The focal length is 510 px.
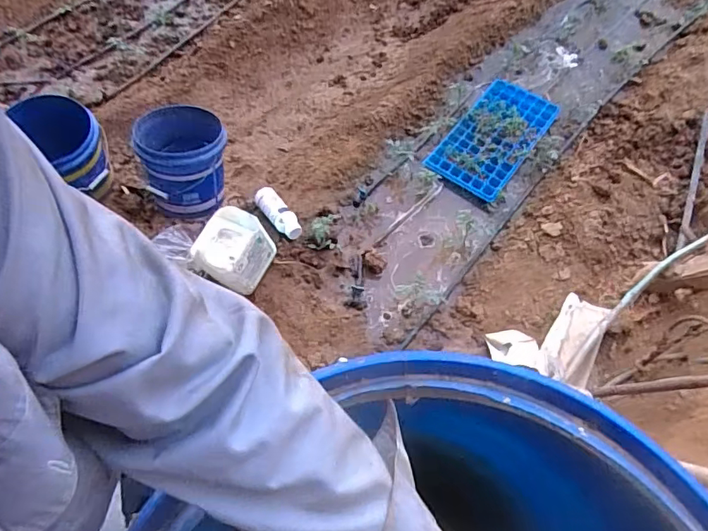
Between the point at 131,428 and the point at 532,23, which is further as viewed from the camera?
the point at 532,23

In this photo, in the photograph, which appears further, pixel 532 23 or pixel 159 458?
pixel 532 23

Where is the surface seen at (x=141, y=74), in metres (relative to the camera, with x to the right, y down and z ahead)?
(-0.788, -0.709, 1.881)

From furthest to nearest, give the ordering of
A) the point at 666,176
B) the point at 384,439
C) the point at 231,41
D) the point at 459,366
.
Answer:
the point at 231,41 → the point at 666,176 → the point at 459,366 → the point at 384,439

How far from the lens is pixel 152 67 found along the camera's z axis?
188.9cm

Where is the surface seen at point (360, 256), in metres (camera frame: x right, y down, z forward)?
(0.021, -0.026, 1.568)

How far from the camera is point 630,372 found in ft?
4.612

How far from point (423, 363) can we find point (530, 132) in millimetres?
1543

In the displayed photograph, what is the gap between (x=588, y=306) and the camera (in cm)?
150.8

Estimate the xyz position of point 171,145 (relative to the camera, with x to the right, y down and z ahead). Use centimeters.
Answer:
(-53.1, -35.1, 147.8)

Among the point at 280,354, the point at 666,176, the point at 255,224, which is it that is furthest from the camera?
the point at 666,176

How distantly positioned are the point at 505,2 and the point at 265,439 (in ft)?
7.189

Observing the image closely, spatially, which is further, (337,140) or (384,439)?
(337,140)

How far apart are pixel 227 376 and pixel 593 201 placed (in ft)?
5.348

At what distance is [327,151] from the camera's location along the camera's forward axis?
1.742 meters

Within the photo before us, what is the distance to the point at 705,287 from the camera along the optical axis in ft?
4.608

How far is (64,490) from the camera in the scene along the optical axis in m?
0.235

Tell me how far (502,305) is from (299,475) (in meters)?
1.306

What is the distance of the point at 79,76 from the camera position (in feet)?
6.155

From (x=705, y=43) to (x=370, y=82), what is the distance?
130.4 cm

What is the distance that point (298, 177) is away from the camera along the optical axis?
1715mm

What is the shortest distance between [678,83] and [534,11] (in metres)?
0.612

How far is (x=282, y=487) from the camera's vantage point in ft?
1.007
